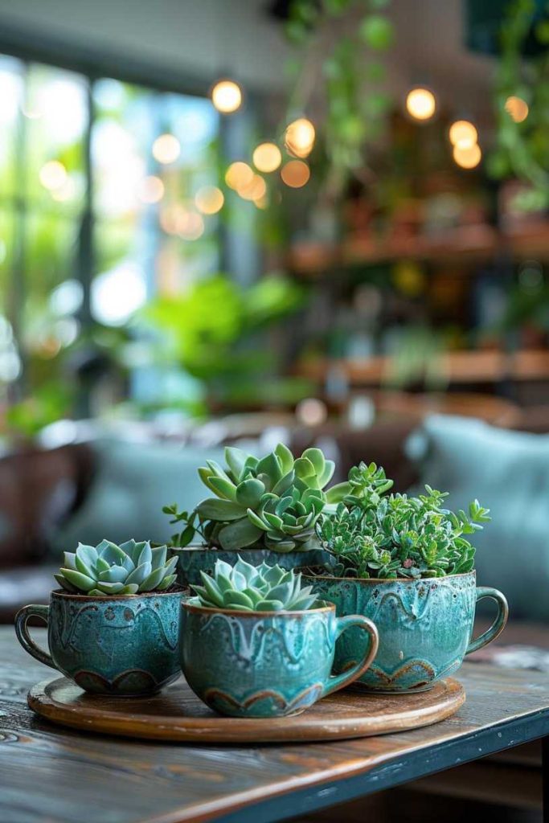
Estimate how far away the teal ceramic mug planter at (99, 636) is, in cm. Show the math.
Edges: (16, 637), (179, 639)
True size ≈ 14.7 cm
Apparent size = √((179 − 16)² + (639 − 637)²) = 163 px
Focal length ≈ 1200 px
Distance from the camera = focal length × true size / apparent size = 1200 × 14.7 / 163 = 108.2 cm
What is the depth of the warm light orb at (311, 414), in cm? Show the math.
Edges: (295, 412), (327, 412)
True size ≈ 15.3 cm
Apparent size = 327 − 295 = 32 px
Distance from the camera = focal length × true size / apparent size = 1200 × 15.3 / 32 = 573.8 cm
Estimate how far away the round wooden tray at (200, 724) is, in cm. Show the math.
Edges: (27, 705), (461, 705)
True size ≈ 37.5 cm
Apparent size = 461 − 27 = 434 px
Distance from the camera = focal length × true size / apparent size = 1200 × 37.5 / 434 = 103.7 cm
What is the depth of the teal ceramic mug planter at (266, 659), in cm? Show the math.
Edges: (179, 649), (376, 656)
True size ≈ 16.1 cm
Apparent size = √((376 − 179)² + (656 − 649)²) = 197 px
Distance from the camera = focal length × true size / apparent size = 1200 × 16.1 / 197 = 98.1 cm
